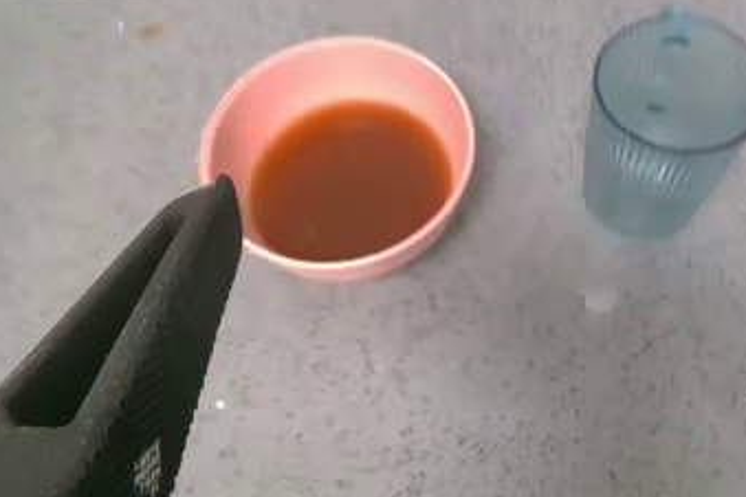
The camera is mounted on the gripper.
Q: Is the blue-grey cup near <681, 91>'s width under 19 centimeters?
A: yep
Q: How long is the blue-grey cup near <681, 91>, measured along its longest visible side? I need it in centimeters.
A: 12.3
